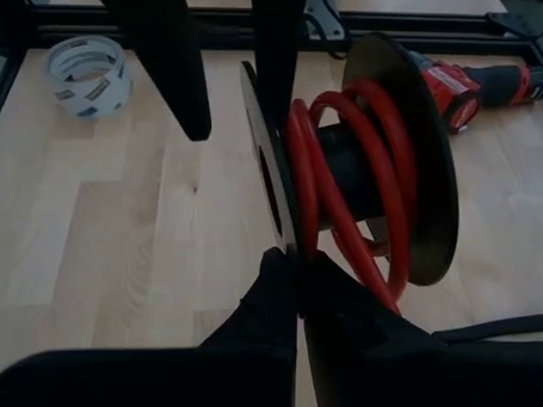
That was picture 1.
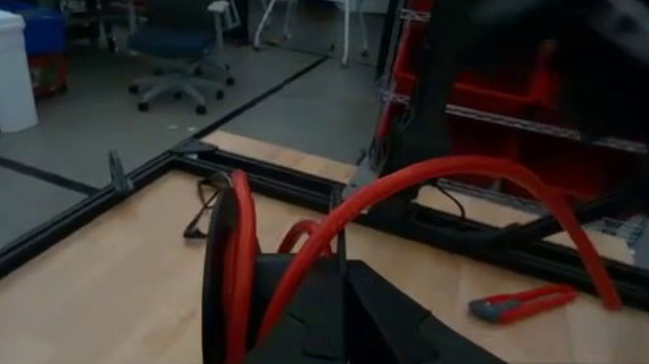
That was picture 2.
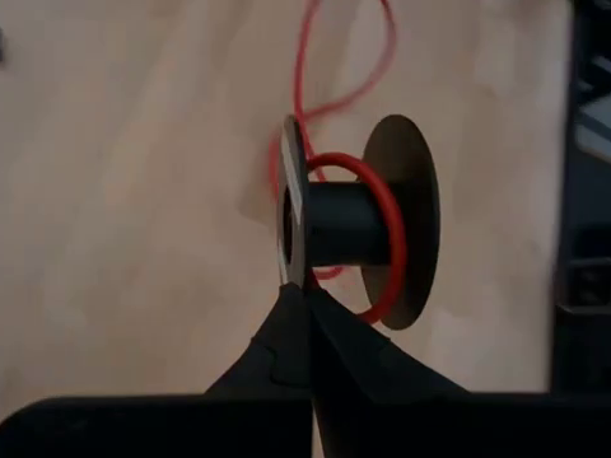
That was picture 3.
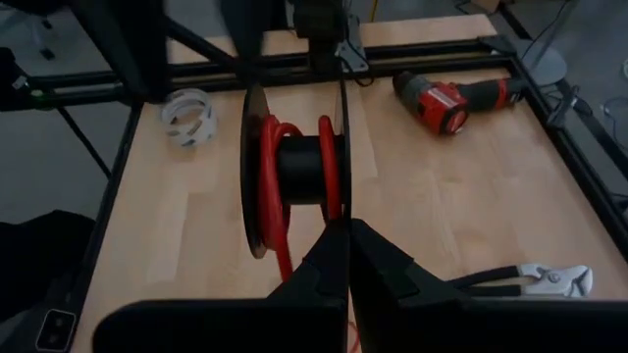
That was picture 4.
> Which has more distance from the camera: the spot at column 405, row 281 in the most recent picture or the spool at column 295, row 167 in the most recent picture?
The spool at column 295, row 167 in the most recent picture
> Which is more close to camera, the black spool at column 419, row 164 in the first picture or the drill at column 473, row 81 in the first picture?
The black spool
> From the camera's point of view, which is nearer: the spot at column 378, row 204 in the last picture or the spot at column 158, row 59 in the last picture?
The spot at column 158, row 59 in the last picture
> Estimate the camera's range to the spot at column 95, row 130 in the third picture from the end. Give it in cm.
Around 256.2 centimeters
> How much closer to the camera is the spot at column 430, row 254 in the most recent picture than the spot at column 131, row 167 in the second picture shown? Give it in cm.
179.9 centimeters
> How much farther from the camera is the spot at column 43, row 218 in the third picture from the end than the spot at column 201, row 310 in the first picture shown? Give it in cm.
140.4 centimeters
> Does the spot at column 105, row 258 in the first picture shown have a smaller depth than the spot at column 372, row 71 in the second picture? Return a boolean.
True
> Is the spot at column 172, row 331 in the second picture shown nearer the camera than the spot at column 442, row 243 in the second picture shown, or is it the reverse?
The spot at column 172, row 331 in the second picture shown
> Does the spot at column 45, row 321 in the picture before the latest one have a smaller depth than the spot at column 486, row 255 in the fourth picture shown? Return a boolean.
True
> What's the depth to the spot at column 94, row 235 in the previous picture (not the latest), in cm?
Around 23.4 centimeters
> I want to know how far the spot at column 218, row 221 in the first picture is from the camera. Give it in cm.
Around 40.2 centimeters
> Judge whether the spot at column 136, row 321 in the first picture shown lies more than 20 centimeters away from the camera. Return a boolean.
True
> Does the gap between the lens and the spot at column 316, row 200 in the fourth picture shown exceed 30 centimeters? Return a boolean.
False
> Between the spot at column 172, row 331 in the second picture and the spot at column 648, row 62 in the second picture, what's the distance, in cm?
Around 41.6 centimeters
